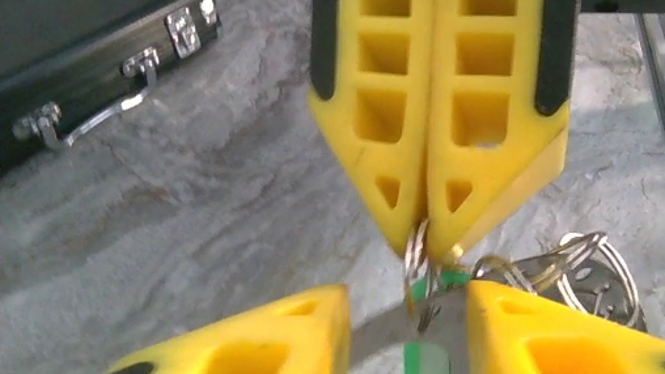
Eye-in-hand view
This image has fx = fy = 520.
side shift to align with the black case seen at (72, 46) - Left: 0.263 m
depth at the black case - 0.404 m
